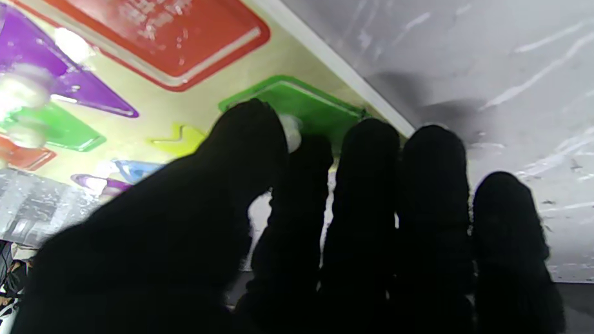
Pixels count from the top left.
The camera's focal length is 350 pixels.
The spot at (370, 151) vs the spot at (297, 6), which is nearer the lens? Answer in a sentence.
The spot at (297, 6) sits closer.

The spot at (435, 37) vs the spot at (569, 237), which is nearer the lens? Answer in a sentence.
The spot at (435, 37) sits closer.

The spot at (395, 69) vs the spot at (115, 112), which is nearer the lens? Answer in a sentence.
The spot at (395, 69) sits closer.

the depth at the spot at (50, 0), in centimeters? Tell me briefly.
About 8.7 cm from the camera.

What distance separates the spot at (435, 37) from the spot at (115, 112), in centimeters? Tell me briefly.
Best guess: 11.2 cm.

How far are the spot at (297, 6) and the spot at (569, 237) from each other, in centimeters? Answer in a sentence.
That's roughly 21.7 cm.

